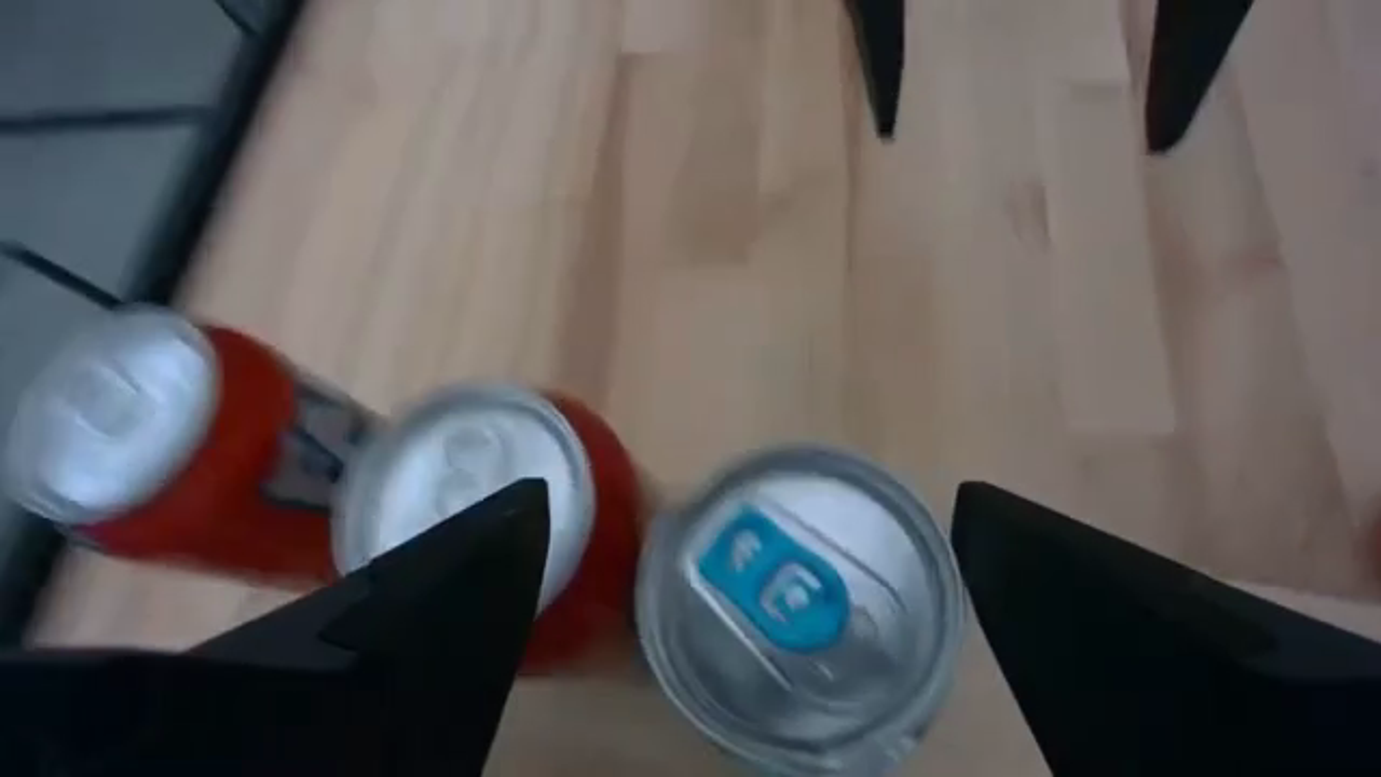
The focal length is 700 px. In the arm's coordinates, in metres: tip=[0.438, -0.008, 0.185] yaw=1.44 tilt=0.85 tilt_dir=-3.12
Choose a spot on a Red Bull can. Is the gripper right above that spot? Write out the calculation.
Red Bull can: pixel (799, 594)
Spot straight below the gripper: (765, 533)
Offset right in the picture ~ 0.004 m
Offset up in the picture ~ -0.011 m
Picture right, in the arm's axes = (cos(yaw), sin(yaw)) = (cos(1.44), sin(1.44)) = (0.130, 0.991)
Picture up, in the arm's axes = (-sin(yaw), cos(yaw)) = (-0.991, 0.130)
Move = offset right * picture right + offset up * picture up = 0.004 * (0.130, 0.991) + (-0.011) * (-0.991, 0.130) = (0.011, 0.003) m
New position = tip + move = (0.438, -0.008) + (0.011, 0.003) = (0.449, -0.005) m
Distance to move = sqrt(0.011**2 + 0.003**2) = 0.011 m
Lined up (within 0.02 m)? 0.011 < 0.02, so yes
